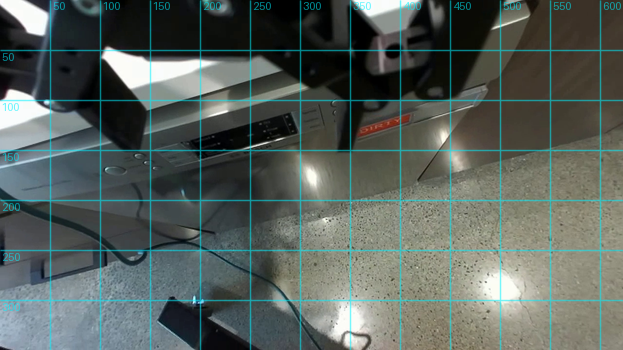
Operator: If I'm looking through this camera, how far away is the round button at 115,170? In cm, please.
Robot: about 40.1 cm
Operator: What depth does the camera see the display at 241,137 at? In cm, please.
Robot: about 38.7 cm
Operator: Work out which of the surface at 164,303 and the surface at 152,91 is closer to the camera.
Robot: the surface at 152,91
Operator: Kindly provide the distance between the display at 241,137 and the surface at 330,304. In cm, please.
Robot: about 78.7 cm
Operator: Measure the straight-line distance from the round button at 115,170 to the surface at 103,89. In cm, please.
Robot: about 30.8 cm
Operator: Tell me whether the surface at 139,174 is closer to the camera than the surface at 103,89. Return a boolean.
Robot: false
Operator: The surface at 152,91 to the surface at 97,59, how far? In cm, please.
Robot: about 24.6 cm
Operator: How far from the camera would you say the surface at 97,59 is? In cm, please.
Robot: about 8.8 cm
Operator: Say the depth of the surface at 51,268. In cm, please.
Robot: about 96.3 cm
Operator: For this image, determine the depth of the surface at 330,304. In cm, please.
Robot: about 103.9 cm
